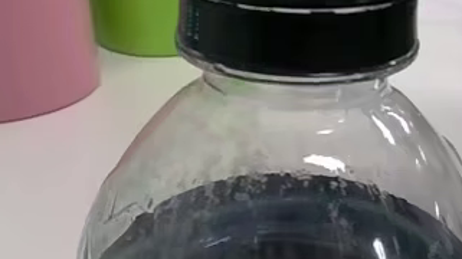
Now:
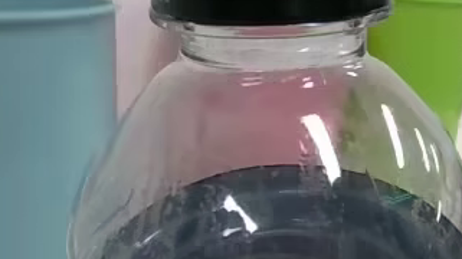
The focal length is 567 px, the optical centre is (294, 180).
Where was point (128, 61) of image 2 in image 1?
out of view
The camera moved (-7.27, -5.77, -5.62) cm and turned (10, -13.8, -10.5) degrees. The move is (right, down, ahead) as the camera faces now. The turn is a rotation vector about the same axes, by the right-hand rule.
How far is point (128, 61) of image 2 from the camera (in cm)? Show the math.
Match in image 1: out of view, so can't triangulate
Depth by eye ≈ 53.4 cm
